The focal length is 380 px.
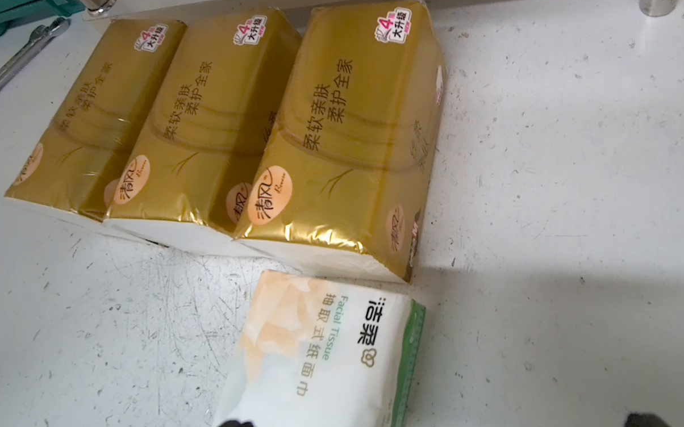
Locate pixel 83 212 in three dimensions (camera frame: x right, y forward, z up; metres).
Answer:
(-0.164, 0.300, 0.000)

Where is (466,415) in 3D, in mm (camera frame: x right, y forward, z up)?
(71, 202, -106)

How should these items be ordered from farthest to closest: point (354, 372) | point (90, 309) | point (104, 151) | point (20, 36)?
point (20, 36), point (90, 309), point (104, 151), point (354, 372)

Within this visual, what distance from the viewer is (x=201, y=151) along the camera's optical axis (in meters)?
0.264

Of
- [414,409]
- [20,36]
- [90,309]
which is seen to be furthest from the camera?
[20,36]

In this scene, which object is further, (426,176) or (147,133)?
(147,133)

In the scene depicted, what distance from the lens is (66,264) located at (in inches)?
15.65

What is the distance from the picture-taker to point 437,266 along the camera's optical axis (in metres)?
0.242

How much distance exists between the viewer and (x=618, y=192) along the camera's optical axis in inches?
8.03

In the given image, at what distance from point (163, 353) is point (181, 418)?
0.048 meters

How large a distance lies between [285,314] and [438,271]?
0.097m

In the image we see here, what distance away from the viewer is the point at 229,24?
0.981ft

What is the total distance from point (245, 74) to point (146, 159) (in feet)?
0.263

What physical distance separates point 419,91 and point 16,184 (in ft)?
0.945

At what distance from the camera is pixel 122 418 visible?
307mm

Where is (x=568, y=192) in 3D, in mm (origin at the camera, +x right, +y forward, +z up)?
(146, 218, 13)

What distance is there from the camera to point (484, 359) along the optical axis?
0.207 meters

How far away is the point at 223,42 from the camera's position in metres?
0.293

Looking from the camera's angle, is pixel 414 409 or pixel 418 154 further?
pixel 418 154

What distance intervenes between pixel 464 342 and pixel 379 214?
0.091 metres

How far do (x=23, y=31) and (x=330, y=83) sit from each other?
1.825ft

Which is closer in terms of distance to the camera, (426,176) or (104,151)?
(426,176)

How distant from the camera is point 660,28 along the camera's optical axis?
22.9cm
